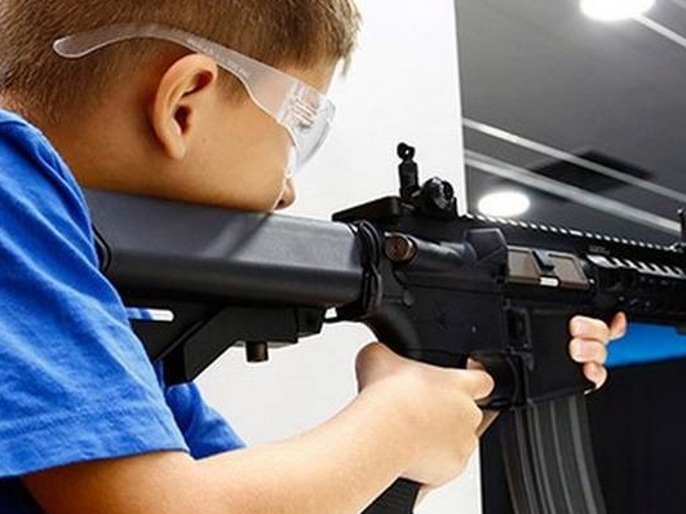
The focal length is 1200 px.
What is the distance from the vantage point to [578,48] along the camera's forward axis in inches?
100

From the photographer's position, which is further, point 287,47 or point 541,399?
point 541,399

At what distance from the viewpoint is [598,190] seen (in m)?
3.38

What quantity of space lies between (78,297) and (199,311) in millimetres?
134

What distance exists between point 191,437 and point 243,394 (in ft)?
0.53

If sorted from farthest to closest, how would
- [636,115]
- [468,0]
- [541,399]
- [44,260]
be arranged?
[636,115], [468,0], [541,399], [44,260]

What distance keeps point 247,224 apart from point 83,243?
0.42 feet

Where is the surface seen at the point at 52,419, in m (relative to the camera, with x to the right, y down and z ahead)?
(-0.10, 0.05, 0.39)

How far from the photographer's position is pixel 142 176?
0.55 m

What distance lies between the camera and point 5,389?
39 centimetres

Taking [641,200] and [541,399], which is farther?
[641,200]

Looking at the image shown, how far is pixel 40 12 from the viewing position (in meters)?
0.56

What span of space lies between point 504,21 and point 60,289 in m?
2.10

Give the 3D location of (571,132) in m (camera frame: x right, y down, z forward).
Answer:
(0.55, -0.30, 2.96)

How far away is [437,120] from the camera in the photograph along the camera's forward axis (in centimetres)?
105

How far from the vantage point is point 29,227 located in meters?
0.43

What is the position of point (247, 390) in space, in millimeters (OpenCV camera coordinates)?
(-66, 93, 831)

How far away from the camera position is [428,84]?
3.43 ft

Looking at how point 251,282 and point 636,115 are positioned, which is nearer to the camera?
point 251,282

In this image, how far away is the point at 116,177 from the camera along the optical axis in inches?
21.6

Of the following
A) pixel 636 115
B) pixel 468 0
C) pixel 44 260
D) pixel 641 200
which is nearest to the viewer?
pixel 44 260

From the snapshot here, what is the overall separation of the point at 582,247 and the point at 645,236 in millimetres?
3222

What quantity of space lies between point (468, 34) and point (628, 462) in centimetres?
261
